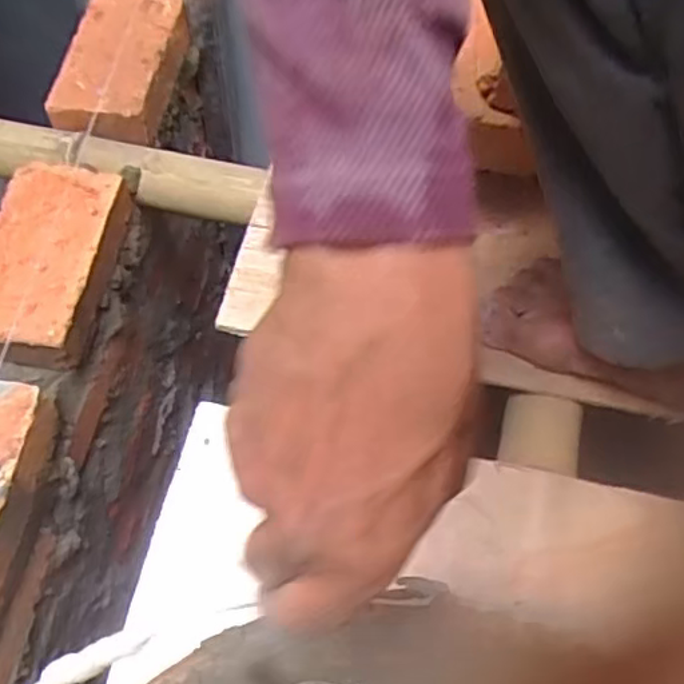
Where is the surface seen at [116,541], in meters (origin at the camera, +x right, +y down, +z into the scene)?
(-0.256, 0.227, 0.846)

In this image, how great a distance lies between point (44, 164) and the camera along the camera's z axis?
2.287 feet

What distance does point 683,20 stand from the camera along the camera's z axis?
29.5 centimetres

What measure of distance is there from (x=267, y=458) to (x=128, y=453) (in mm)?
605

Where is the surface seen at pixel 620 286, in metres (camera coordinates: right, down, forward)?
(0.160, -0.031, 0.446)

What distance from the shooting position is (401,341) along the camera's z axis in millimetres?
217

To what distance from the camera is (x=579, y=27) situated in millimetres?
315

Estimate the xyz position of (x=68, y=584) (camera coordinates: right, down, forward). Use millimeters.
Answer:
(-252, 224, 683)

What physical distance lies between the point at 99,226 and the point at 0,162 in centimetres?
15.1

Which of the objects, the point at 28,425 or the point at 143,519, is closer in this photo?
the point at 28,425

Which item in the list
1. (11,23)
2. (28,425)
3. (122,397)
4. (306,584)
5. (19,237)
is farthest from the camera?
(11,23)

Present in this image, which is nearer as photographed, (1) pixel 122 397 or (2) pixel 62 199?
(2) pixel 62 199

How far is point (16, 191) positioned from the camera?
0.68 m

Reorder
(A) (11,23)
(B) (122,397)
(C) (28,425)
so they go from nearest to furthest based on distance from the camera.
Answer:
(C) (28,425) → (B) (122,397) → (A) (11,23)

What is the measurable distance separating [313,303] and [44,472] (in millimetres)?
457

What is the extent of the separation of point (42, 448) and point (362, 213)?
0.46 meters

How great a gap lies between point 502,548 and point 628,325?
0.539 ft

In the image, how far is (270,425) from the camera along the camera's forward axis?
0.23 meters

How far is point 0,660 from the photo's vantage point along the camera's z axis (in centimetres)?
56.3

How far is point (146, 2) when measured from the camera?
793 mm

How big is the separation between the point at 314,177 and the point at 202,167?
1.767 feet

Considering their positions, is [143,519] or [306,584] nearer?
[306,584]

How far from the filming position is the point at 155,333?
0.85 meters
